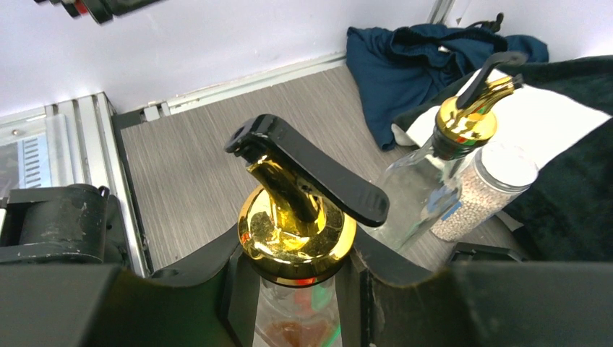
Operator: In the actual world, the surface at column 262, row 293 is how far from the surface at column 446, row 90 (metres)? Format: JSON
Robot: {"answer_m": 0.420}
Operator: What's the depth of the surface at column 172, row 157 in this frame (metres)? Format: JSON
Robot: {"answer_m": 0.471}
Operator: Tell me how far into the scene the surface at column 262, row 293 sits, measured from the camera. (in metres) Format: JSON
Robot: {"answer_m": 0.117}
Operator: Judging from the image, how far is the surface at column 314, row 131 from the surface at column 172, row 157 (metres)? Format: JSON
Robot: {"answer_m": 0.224}
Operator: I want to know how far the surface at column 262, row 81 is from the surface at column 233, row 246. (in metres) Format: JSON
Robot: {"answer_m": 0.533}
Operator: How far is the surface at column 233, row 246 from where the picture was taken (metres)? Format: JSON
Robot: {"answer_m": 0.096}
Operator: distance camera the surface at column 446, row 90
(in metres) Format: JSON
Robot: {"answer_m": 0.437}
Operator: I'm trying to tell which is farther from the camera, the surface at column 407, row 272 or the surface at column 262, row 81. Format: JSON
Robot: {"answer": "surface at column 262, row 81"}
